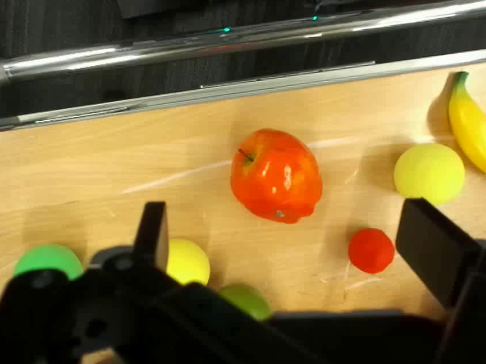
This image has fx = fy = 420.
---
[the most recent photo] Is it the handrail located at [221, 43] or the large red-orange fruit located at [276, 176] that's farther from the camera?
The handrail.
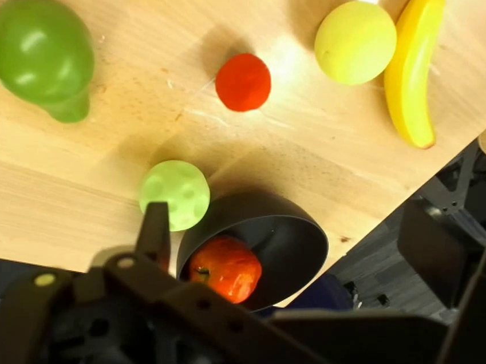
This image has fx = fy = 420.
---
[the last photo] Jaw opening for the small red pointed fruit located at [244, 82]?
~4.3cm.
